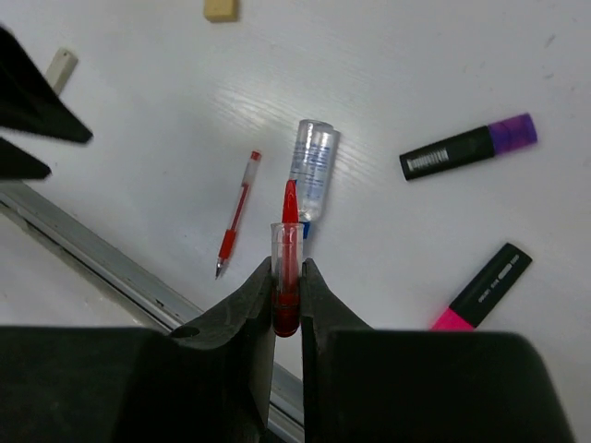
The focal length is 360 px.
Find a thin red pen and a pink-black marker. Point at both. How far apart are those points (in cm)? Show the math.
Thin red pen: at (236, 214), depth ≈ 36.9 cm
Pink-black marker: at (482, 286), depth ≈ 29.5 cm
Difference across the image ≈ 22.2 cm
Depth difference = 36.9 - 29.5 = 7.4 cm
Straight-line distance = sqrt(difference across the image^2 + depth difference^2) = sqrt(22.2^2 + 7.4^2) = 23.4 cm
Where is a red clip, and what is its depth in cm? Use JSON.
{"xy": [288, 268], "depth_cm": 12.2}
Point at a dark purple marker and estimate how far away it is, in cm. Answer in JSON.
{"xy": [469, 148], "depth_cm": 29.3}
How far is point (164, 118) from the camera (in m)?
0.40
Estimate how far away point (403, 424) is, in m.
0.03
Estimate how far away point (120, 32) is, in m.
0.41
